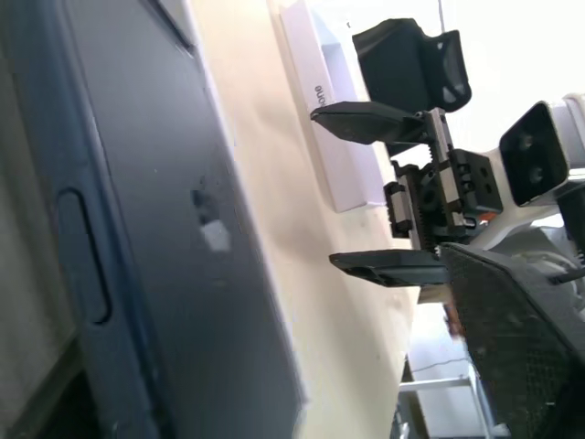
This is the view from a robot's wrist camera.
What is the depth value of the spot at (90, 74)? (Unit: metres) 0.066 m
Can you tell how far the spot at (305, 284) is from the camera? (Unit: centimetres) 22.4 cm
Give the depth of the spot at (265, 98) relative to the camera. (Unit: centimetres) 25.8 cm
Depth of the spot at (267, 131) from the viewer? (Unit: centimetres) 24.3 cm
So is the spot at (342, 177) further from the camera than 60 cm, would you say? No
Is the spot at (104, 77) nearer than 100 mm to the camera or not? Yes
